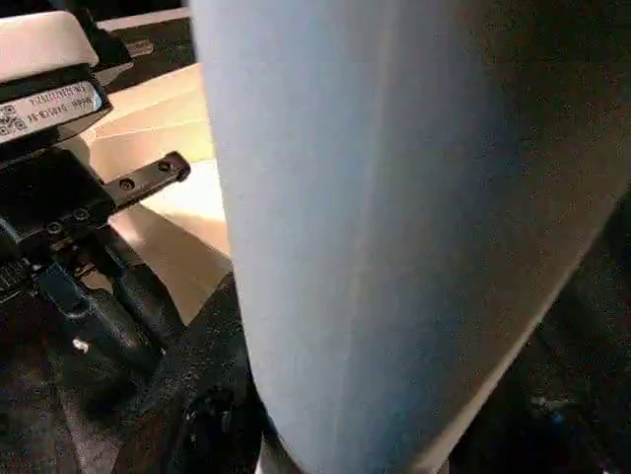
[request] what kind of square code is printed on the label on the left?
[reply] it's a qr code.
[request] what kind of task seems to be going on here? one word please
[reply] assembly
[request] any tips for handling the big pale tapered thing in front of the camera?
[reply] grip it firmly but gently around its sides so the smooth surface doesn't slip or get scratched.
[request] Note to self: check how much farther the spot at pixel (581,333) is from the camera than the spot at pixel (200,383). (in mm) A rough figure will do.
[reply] Looks like 138 millimeters.
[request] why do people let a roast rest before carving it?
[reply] resting lets the juices settle back into the meat so less runs out when it's cut.
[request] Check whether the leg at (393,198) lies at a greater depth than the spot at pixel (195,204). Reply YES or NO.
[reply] NO
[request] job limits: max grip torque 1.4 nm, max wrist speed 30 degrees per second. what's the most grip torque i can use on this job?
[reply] you can use up to 1.4 nm of grip torque.
